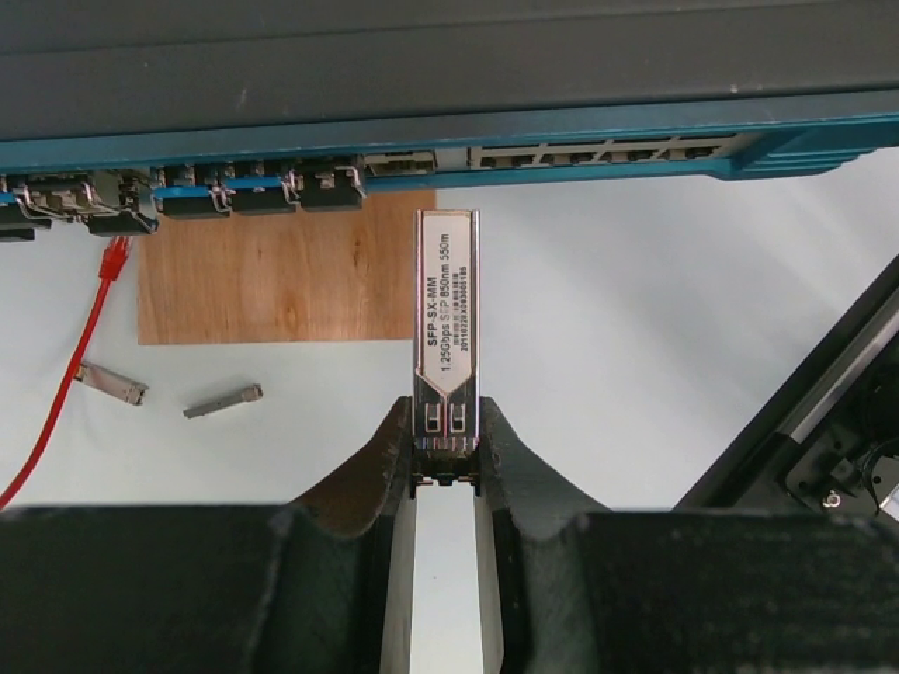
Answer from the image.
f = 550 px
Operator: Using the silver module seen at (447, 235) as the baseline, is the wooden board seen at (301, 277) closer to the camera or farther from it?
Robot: farther
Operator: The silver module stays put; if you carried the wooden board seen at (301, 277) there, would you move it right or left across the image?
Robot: right
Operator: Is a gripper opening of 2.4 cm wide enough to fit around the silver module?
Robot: yes
